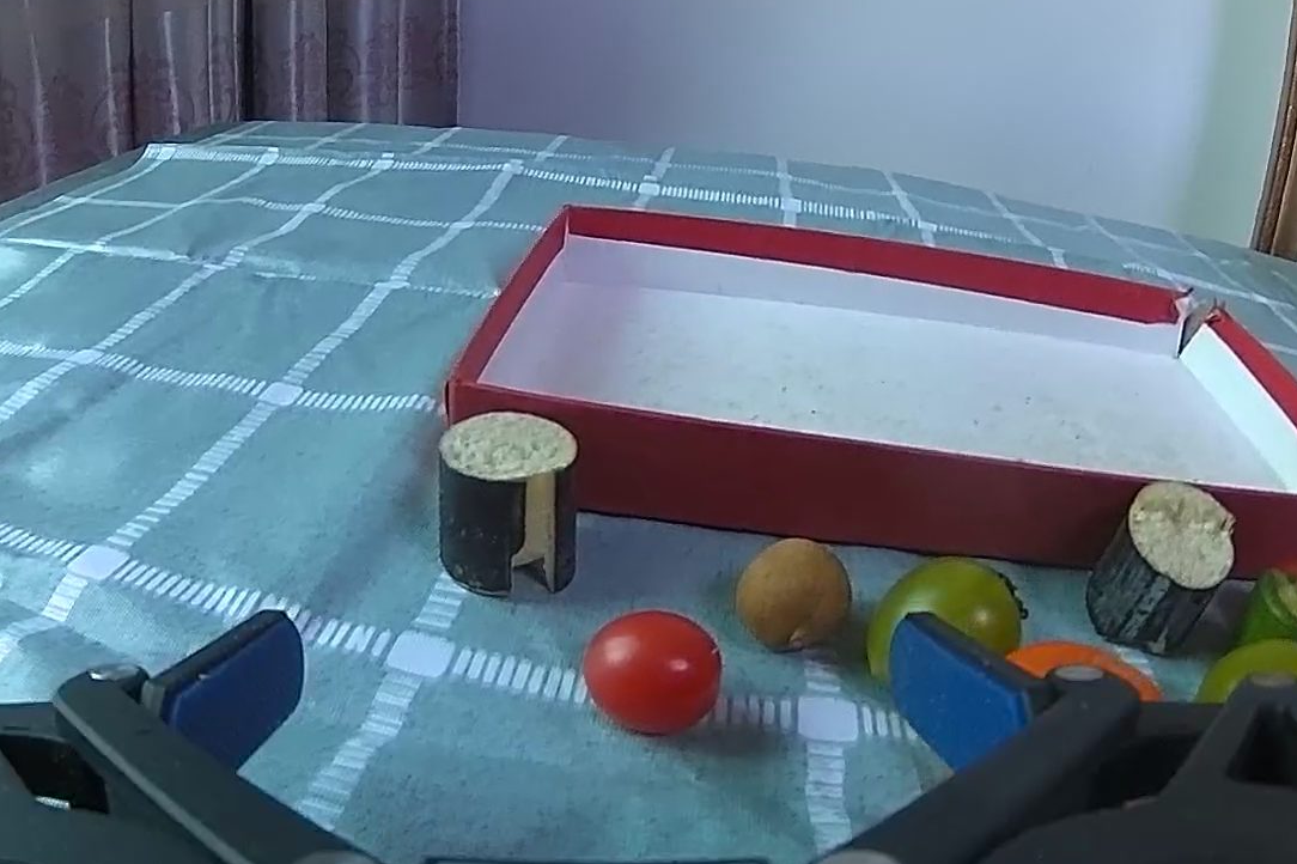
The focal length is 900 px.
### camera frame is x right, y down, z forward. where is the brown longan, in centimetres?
(4.3, 4.3, 19.4)

